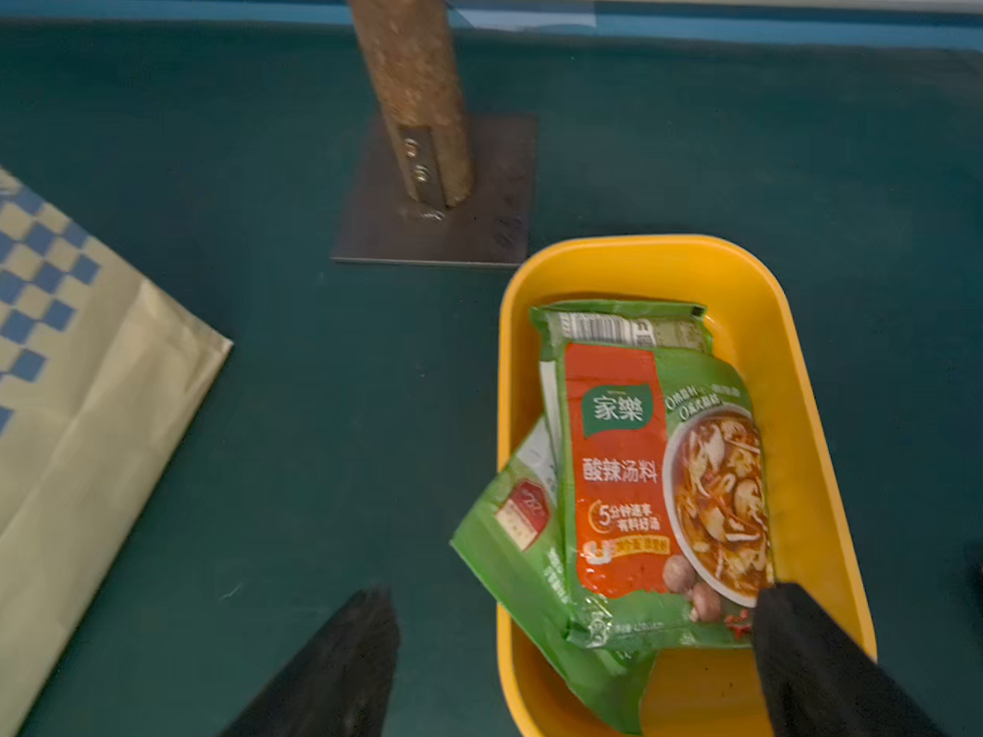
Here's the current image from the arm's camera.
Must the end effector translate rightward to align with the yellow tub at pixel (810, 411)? yes
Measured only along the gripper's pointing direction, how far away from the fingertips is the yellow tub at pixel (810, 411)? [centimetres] 16.4 cm
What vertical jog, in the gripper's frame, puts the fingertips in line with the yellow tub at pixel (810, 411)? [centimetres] down by 7.1 cm
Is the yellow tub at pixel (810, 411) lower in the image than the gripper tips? no
